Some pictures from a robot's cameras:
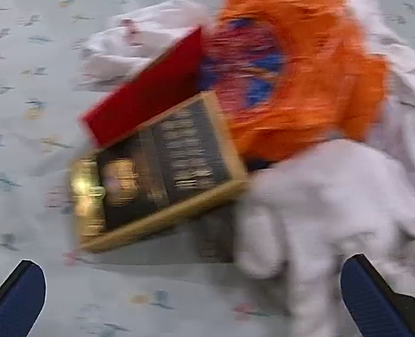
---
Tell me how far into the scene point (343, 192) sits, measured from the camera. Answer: About 172 mm.
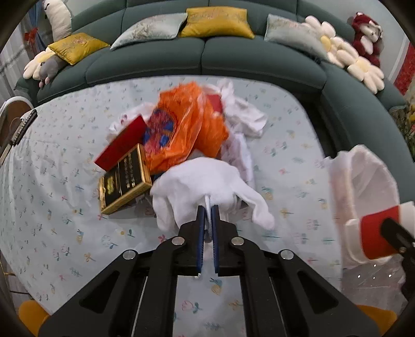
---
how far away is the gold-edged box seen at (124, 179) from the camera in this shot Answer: About 169 mm.
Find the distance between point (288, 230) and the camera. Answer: About 177 mm.
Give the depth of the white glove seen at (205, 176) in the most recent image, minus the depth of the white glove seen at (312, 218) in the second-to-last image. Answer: -26 mm.
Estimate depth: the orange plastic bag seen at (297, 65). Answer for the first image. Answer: About 184 mm.
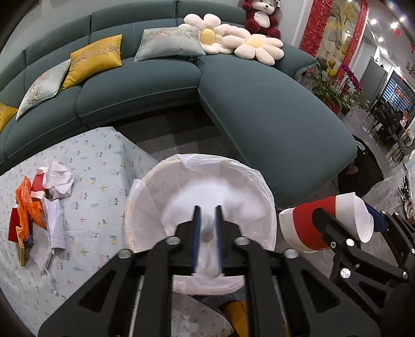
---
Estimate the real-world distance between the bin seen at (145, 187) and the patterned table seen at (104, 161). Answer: About 142 mm.
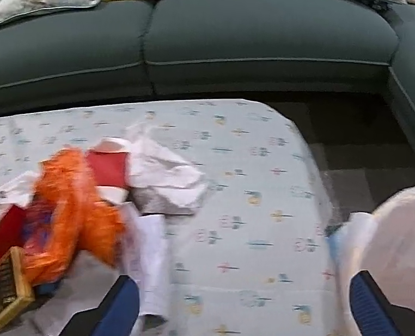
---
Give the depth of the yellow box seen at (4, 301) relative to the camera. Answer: About 246 mm.
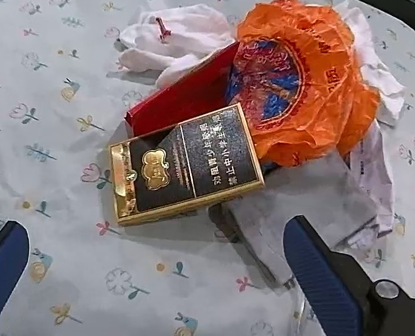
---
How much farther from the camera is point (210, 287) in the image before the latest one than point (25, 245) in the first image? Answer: 103 mm.
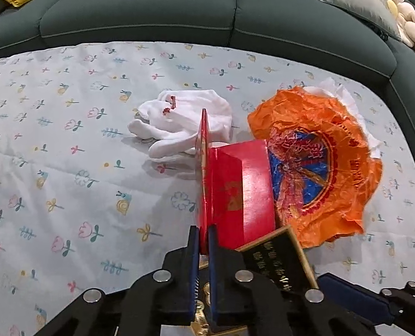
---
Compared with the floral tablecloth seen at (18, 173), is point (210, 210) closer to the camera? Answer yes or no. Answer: Yes.
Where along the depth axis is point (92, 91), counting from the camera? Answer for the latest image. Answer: About 249 mm.
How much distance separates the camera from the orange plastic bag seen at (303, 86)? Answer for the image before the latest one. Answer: About 222 mm.
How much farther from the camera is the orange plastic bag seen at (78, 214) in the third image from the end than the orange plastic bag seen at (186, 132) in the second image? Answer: 105 mm.
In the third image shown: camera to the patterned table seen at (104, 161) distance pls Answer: About 304 mm.
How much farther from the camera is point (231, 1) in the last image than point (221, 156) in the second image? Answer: 383 mm.
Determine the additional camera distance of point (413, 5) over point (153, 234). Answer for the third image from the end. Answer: About 624 mm.
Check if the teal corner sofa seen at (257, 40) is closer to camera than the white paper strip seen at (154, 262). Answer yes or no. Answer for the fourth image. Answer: No.
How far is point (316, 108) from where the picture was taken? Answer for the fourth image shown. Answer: About 1156 mm.
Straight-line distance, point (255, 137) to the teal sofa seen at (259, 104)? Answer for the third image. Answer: About 178 mm.
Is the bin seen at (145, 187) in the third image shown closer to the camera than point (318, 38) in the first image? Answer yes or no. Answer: No.
